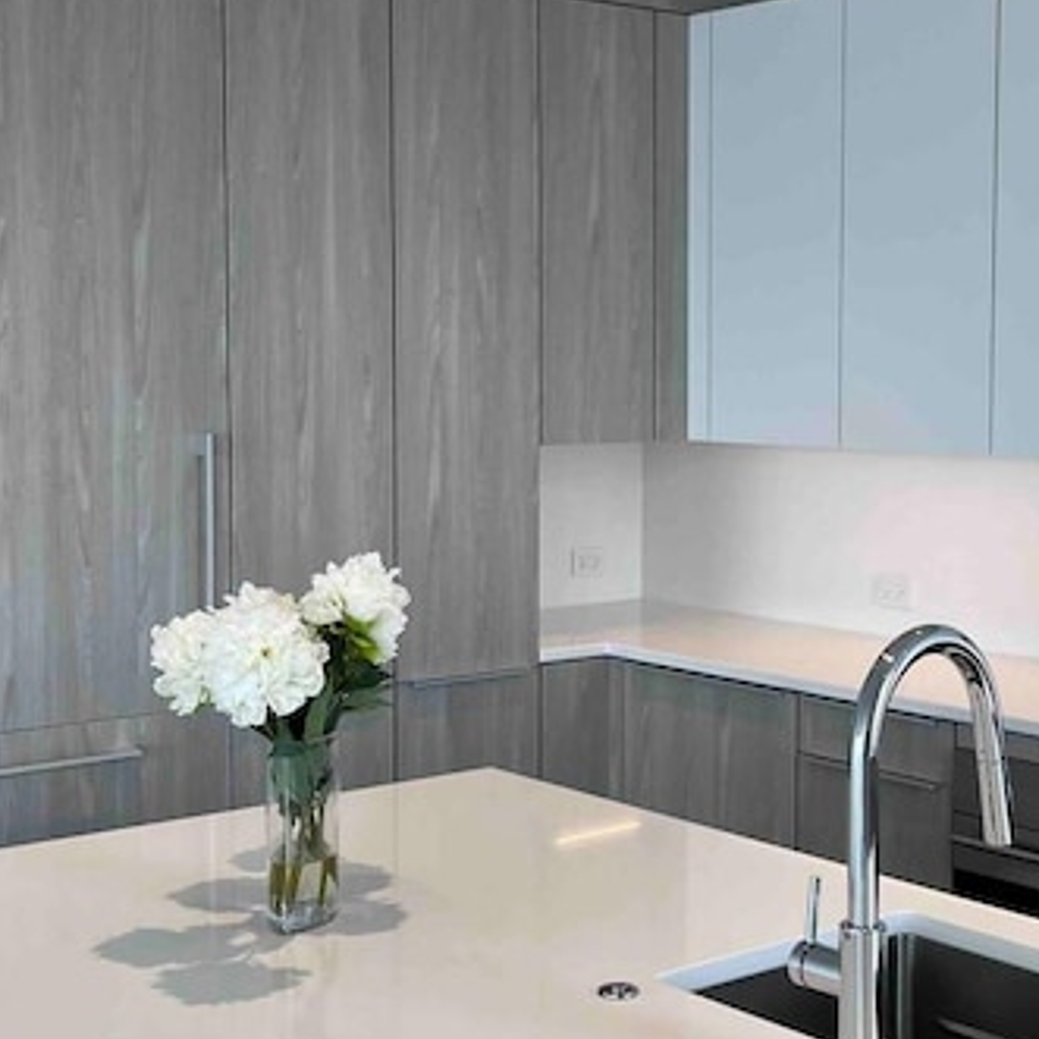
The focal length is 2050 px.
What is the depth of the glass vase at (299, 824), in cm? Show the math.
Edges: (302, 741), (302, 932)
Actual size ≈ 20.7 cm
Size in the image = 932 − 741 = 191 px
Depth = focal length × actual size ÷ size in the image = 2050 × 20.7 ÷ 191 = 222.2 cm
